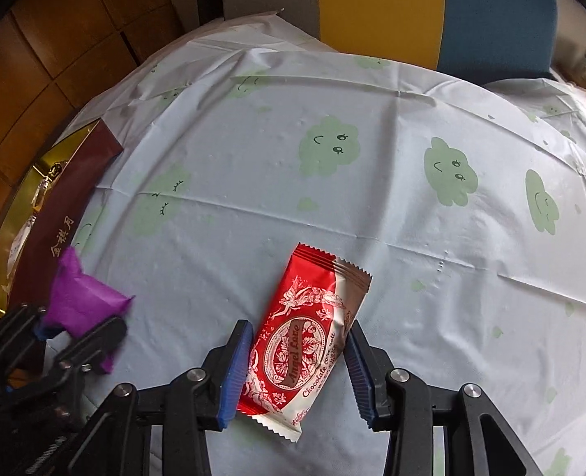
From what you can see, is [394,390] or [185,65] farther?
[185,65]

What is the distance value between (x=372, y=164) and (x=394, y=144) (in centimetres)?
2.9

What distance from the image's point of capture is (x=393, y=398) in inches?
2.47

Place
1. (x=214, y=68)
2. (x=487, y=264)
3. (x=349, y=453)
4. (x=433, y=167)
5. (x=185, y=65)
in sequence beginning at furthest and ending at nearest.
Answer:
1. (x=185, y=65)
2. (x=214, y=68)
3. (x=433, y=167)
4. (x=487, y=264)
5. (x=349, y=453)

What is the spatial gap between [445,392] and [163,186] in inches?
8.58

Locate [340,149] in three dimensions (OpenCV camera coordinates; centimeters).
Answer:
(3.4, -6.4, 17.3)

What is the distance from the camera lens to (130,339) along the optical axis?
127mm

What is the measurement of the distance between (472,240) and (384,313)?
7.7 centimetres

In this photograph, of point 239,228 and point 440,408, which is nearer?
point 440,408

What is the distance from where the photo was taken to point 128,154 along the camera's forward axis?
0.22 metres

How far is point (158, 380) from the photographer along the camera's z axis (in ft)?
0.37

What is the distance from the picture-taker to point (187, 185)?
0.18m

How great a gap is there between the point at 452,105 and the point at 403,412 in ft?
0.85

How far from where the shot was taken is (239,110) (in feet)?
0.70

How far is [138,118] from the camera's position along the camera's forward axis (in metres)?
0.26

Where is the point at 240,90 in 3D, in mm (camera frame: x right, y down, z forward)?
(-56, -158, 232)

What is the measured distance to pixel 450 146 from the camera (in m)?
0.17

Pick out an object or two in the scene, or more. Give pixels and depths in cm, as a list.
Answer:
- pale blue cloth [379,220]: 14.3 cm
